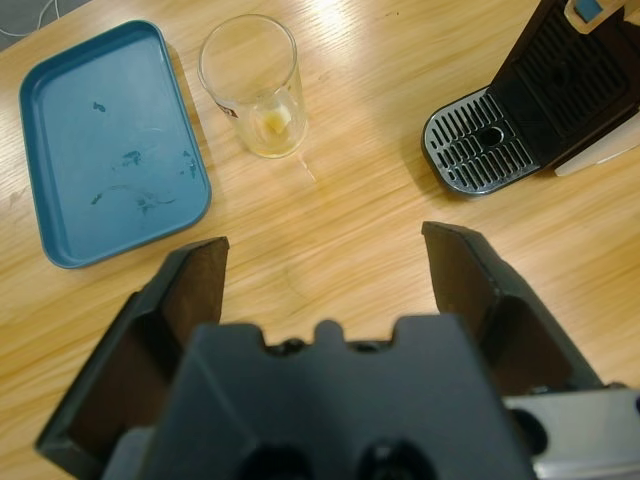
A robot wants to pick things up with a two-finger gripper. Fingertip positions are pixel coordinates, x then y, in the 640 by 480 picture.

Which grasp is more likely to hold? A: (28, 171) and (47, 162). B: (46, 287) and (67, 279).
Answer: A

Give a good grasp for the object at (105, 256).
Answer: [[160, 109], [203, 90]]

